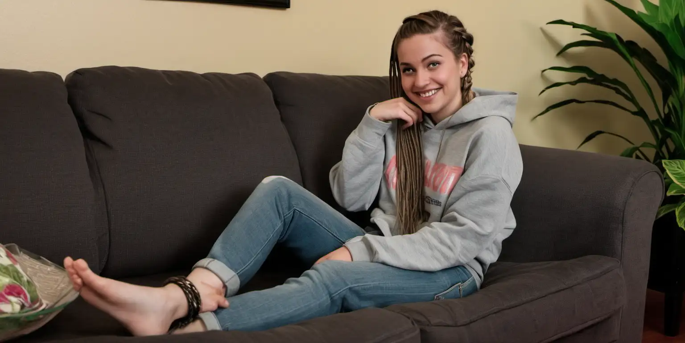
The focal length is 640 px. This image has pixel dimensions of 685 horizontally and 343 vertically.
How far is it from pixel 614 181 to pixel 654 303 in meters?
1.14

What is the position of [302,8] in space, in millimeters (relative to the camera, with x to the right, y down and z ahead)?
(-132, -539, 2105)

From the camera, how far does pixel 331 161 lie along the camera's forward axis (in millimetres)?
1758

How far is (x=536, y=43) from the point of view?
8.53ft

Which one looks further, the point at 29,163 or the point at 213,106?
the point at 213,106

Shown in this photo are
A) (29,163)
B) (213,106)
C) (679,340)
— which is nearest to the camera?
(29,163)

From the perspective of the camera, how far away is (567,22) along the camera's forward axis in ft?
7.75

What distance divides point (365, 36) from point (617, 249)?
1168 millimetres

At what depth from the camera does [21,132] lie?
1368 millimetres

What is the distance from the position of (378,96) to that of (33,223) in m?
1.01

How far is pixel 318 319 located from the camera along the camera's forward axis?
1.09 meters

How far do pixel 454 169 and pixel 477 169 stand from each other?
78mm

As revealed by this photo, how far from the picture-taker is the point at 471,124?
1.52 meters

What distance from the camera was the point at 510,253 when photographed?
1654 mm

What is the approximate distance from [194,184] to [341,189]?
372mm

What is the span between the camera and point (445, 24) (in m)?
1.51

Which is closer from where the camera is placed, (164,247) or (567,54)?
(164,247)

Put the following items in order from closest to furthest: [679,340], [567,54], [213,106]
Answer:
[213,106] → [679,340] → [567,54]

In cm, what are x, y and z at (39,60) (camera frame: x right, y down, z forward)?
(-81, -30, 171)

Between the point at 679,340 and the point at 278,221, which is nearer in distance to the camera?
the point at 278,221

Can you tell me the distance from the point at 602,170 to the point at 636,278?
0.27 metres

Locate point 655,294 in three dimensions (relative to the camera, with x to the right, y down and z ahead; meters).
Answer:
(1.23, 0.48, 2.50)

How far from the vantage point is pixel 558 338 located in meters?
1.33
